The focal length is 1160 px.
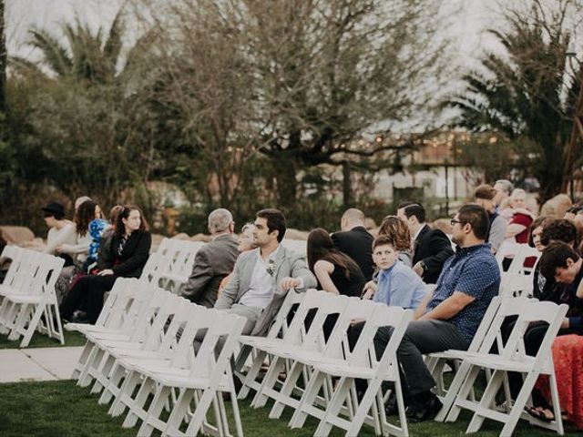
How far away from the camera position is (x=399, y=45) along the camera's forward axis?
26047 mm

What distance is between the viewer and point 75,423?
823 centimetres

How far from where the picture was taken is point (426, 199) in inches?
1130

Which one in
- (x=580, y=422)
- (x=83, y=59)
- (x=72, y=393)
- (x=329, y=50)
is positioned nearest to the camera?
(x=580, y=422)

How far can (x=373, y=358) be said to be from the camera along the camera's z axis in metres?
7.54

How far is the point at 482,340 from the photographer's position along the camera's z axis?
8219 mm

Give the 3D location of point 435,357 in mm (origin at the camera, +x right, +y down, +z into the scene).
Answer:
(1047, 1007, 8445)

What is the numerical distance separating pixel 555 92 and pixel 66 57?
42.5 feet

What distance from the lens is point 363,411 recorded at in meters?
7.08

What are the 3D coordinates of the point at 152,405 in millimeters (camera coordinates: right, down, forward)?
(-881, 1187, 7383)

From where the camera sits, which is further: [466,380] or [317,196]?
[317,196]

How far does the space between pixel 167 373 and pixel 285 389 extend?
56.4 inches

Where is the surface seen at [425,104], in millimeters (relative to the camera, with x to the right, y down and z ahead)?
(3209, -2730, 27812)

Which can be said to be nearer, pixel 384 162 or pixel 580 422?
pixel 580 422

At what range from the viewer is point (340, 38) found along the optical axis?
25.7 metres

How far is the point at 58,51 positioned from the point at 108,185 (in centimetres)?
551

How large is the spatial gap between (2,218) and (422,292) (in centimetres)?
1973

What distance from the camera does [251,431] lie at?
7867mm

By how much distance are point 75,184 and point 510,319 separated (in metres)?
19.3

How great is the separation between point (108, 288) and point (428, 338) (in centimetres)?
630

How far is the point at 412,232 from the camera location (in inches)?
419

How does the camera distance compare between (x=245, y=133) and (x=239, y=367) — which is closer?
(x=239, y=367)

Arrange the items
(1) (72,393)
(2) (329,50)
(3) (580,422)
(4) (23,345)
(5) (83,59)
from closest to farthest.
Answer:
(3) (580,422), (1) (72,393), (4) (23,345), (2) (329,50), (5) (83,59)
